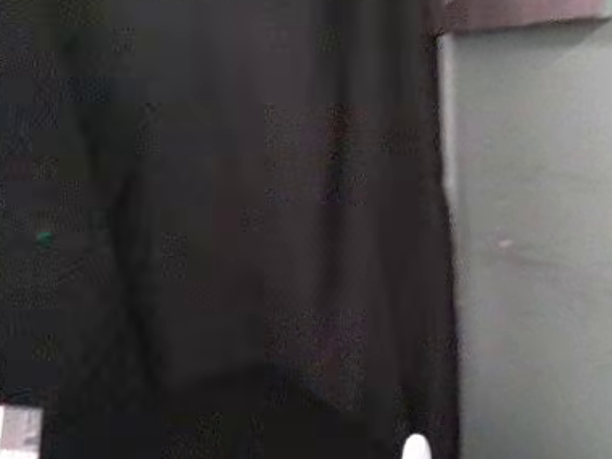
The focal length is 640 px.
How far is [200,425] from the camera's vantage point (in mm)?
840

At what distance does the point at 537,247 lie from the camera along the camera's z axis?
0.86 meters

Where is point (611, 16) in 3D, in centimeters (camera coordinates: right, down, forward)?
(34.6, -24.1, 70.7)

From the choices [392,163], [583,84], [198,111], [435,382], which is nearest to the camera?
[583,84]

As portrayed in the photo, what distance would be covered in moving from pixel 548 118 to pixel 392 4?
0.27 metres

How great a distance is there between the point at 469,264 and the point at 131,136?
0.52 meters

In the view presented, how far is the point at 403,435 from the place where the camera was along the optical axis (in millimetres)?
1055

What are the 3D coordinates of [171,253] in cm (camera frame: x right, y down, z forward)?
(-18.5, 3.5, 90.4)

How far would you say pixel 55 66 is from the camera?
2.580 feet

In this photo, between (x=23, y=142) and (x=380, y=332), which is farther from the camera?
(x=380, y=332)

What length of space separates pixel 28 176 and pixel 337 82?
41.7cm

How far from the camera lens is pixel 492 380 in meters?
0.97

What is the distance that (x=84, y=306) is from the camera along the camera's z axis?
858mm

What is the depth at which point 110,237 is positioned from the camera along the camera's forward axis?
0.86m

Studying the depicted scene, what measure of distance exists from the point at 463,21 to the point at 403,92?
0.13 meters

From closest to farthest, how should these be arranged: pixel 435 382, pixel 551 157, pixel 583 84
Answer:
pixel 583 84 → pixel 551 157 → pixel 435 382

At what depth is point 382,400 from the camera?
1040 millimetres

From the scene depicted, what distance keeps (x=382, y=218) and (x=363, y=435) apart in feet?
1.10

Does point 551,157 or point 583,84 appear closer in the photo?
point 583,84

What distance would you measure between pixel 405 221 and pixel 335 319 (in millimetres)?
191

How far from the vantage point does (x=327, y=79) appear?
35.64 inches

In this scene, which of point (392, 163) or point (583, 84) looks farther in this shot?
point (392, 163)

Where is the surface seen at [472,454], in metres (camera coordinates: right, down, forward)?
(0.288, 0.389, 1.046)
